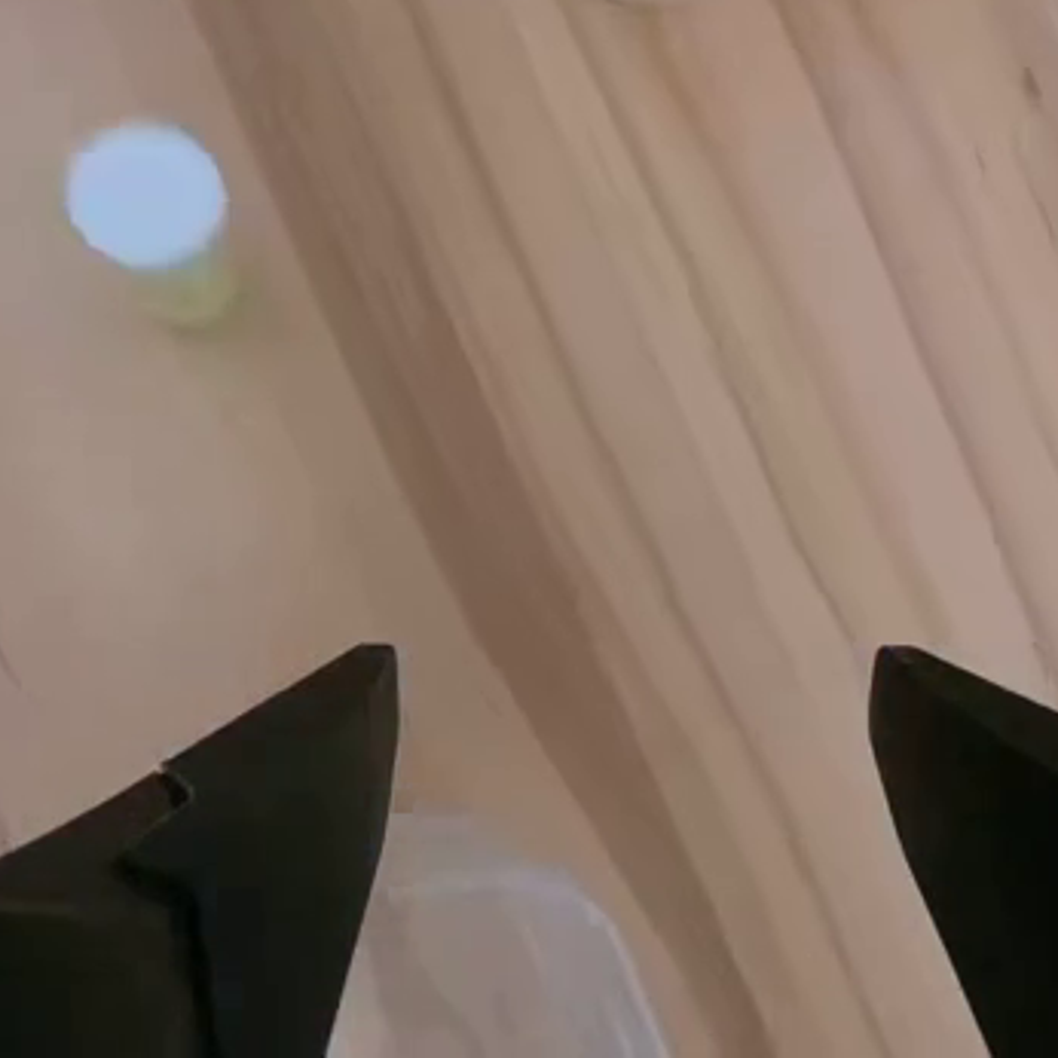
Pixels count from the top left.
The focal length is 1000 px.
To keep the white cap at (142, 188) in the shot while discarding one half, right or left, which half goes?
Right.
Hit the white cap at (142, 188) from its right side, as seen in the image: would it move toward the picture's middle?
No.
